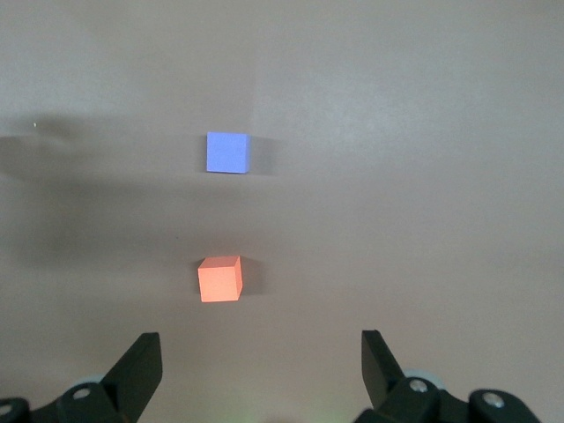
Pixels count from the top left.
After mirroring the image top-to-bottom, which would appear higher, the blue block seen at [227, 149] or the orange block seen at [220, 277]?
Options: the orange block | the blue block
the orange block

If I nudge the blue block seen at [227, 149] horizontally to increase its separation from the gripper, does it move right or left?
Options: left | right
left

